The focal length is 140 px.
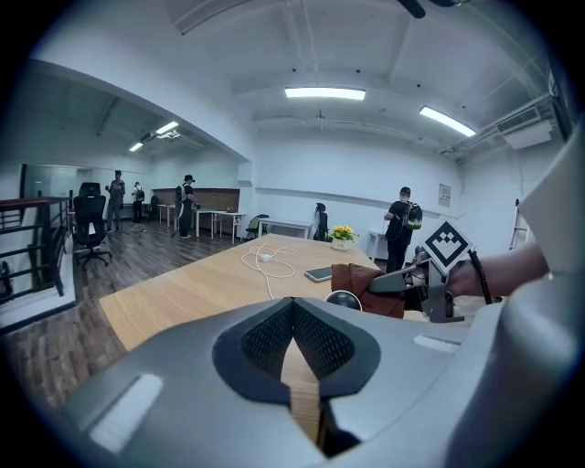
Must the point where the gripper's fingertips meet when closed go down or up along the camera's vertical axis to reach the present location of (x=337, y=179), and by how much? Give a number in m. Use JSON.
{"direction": "up", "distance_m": 1.248}

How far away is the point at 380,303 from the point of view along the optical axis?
0.671 ft

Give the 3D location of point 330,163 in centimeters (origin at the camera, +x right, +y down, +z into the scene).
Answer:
(90.7, -159.2, 295.5)

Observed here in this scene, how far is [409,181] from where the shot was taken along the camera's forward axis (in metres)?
2.572

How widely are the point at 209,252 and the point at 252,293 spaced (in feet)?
8.330

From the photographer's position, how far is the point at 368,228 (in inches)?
117.85

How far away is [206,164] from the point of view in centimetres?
368.9

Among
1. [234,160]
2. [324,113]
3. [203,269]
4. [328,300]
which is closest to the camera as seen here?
[328,300]

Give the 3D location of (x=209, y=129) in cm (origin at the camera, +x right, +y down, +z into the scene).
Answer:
(-136.4, -171.1, 179.3)

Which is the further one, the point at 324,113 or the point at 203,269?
the point at 324,113

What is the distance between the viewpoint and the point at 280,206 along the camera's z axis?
3451 mm

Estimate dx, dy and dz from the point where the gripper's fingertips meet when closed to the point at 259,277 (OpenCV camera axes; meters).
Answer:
(-0.119, 0.105, 0.343)

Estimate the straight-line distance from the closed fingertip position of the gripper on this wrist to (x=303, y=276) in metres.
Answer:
0.412

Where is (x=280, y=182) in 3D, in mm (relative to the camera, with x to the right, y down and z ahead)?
(-278, -1216, 3292)

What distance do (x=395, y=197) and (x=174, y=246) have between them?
4991mm

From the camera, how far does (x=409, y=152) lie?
96.72 inches

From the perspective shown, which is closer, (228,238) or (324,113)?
(324,113)

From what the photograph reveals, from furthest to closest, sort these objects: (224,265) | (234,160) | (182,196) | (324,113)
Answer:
1. (234,160)
2. (182,196)
3. (324,113)
4. (224,265)

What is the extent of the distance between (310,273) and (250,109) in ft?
12.568

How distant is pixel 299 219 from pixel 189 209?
9.231ft

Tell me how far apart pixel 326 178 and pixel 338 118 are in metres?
1.407

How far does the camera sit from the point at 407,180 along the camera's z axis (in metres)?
2.581

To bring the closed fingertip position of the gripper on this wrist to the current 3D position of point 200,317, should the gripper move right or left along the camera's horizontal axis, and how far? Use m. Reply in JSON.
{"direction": "left", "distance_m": 0.201}

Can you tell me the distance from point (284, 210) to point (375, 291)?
329.9 cm

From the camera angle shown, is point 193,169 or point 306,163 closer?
point 306,163

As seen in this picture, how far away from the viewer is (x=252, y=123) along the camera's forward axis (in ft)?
9.314

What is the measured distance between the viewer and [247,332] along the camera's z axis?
73 millimetres
